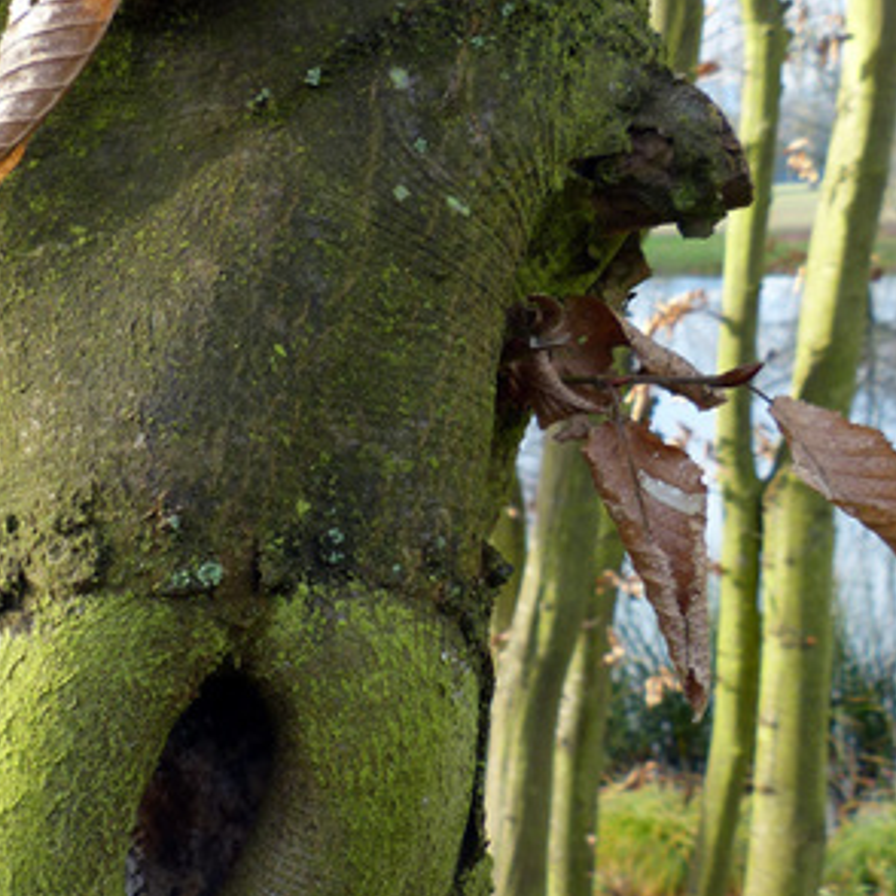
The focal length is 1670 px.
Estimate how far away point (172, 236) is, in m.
0.375
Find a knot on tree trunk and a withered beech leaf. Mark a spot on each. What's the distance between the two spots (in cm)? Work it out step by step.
Knot on tree trunk: pixel (672, 163), depth ≈ 41.6 cm
Withered beech leaf: pixel (47, 38), depth ≈ 34.3 cm
Gap in the image plane ≈ 14.6 cm
Depth gap = 41.6 - 34.3 = 7.3 cm
Straight-line distance = √(gap in the image plane² + depth gap²) = √(14.6² + 7.3²) = 16.3 cm
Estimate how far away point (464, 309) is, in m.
0.394
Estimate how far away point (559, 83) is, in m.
0.401
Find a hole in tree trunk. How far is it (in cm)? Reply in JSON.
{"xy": [199, 806], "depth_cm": 43.4}
